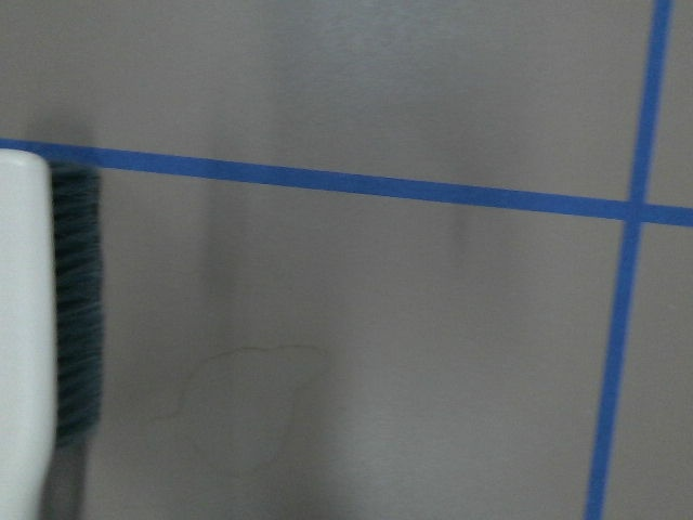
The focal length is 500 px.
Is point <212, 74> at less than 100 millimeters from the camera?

No

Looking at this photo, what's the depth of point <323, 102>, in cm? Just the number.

26.3

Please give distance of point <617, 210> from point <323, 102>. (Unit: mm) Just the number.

166

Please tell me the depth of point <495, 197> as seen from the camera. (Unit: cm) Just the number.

26.4

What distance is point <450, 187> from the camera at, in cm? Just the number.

26.4

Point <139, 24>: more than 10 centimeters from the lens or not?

Yes

